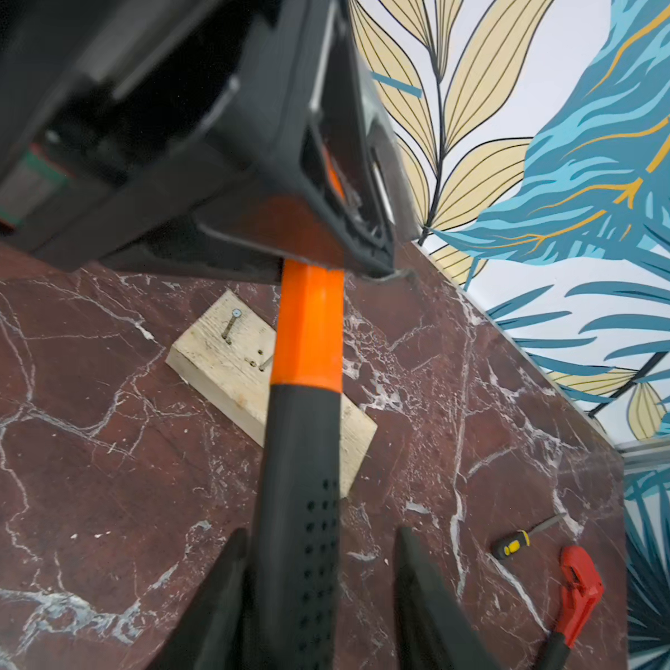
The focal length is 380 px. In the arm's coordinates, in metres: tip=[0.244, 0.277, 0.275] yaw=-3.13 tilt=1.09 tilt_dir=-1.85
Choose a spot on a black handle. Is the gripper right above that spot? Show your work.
Black handle: pixel (303, 493)
Going straight down, the gripper lands at: (323, 544)
Offset right in the picture ≈ -0.014 m
Offset up in the picture ≈ 0.008 m
Picture right, in the arm's axes = (cos(yaw), sin(yaw)) = (cos(-3.13), sin(-3.13)) = (-1.000, -0.012)
Picture up, in the arm's axes = (-sin(yaw), cos(yaw)) = (0.012, -1.000)
Move = offset right · picture right + offset up · picture up = -0.014 · (-1.000, -0.012) + 0.008 · (0.012, -1.000) = (0.014, -0.008) m
New position = tip + move = (0.244, 0.277) + (0.014, -0.008) = (0.258, 0.269) m
Length of the move = √(0.014² + (-0.008)²) = 0.016 m
Lined up (within 0.02 m)? 0.016 < 0.02, so yes
